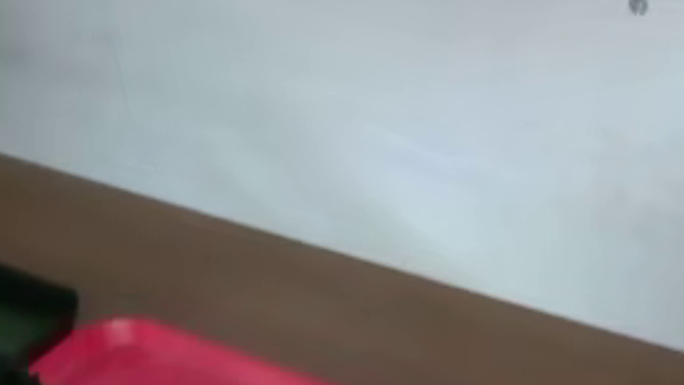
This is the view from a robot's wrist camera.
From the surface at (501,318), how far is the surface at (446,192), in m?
0.135 metres.
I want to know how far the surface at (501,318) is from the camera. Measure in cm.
84.7 centimetres.
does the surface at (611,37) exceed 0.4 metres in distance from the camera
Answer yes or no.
Yes.
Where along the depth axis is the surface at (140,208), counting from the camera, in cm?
94.7 centimetres.
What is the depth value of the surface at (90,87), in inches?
38.0 inches.
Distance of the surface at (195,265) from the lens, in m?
0.861 metres.
